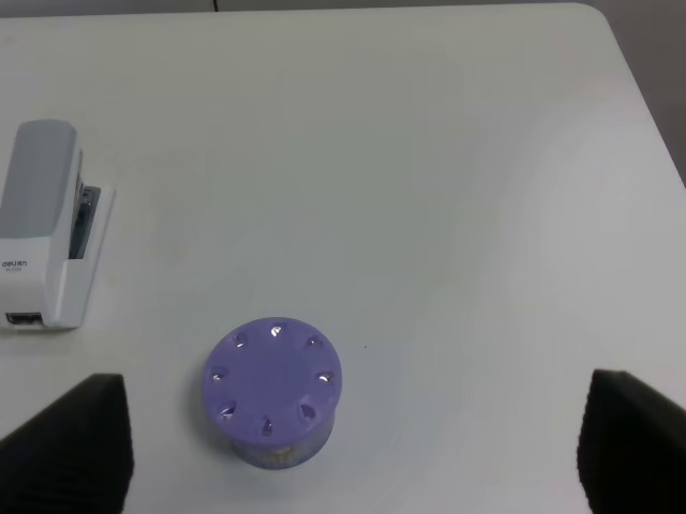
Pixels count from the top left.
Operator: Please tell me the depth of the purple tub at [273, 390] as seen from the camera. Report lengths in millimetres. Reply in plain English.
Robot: Looks like 347 millimetres.
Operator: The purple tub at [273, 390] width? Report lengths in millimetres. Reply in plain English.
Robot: Looks like 74 millimetres.
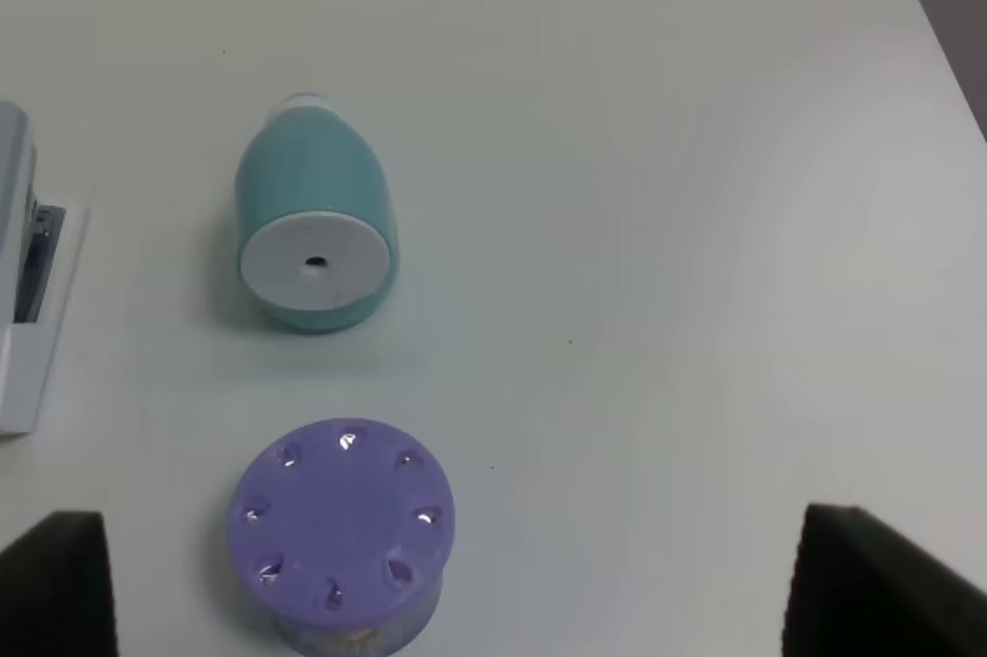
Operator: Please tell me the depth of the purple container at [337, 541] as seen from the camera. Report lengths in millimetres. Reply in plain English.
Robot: Looks like 347 millimetres.
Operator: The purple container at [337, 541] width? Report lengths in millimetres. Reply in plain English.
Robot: Looks like 74 millimetres.
